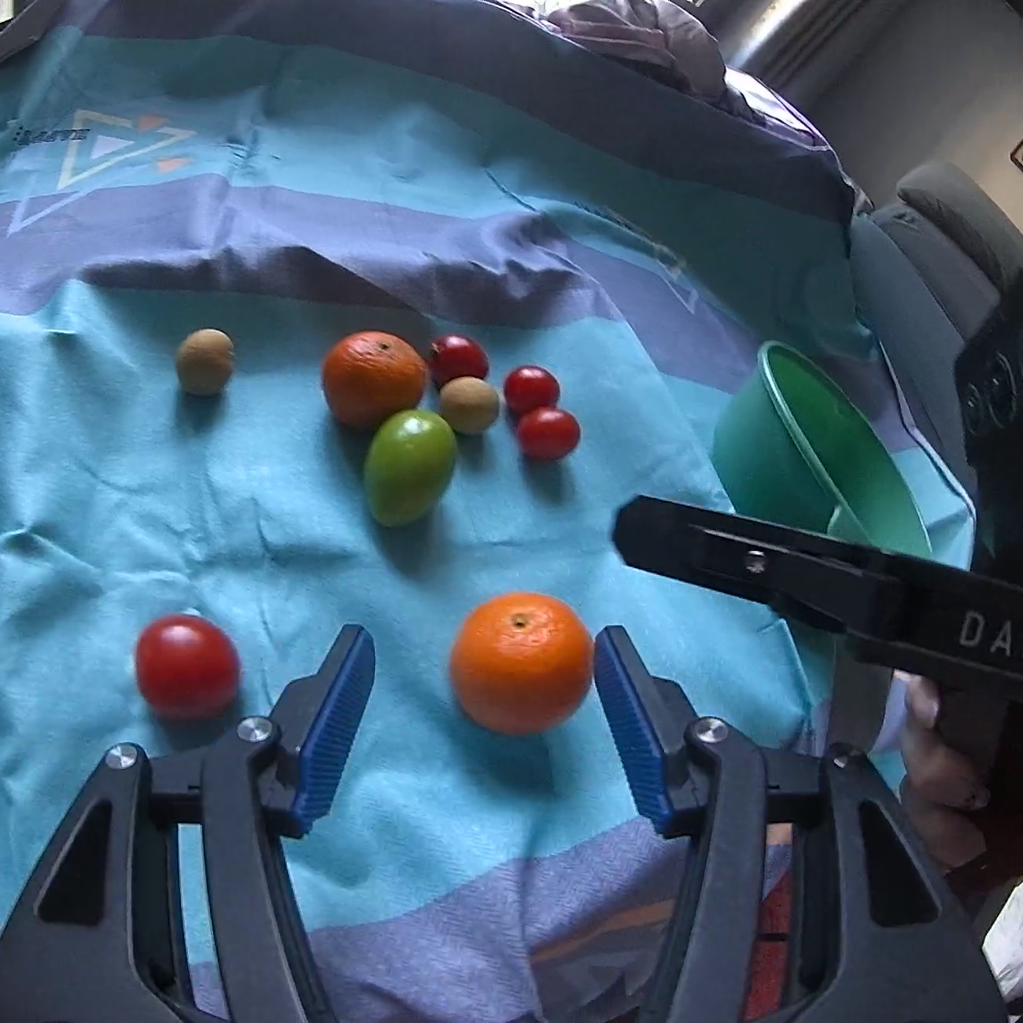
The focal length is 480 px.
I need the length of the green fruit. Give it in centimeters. 4.5 centimeters
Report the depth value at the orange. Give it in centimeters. 13.3 centimeters
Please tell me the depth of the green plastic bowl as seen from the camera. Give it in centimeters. 20.1 centimeters
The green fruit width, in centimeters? 3.2 centimeters
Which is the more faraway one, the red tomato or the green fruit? the green fruit
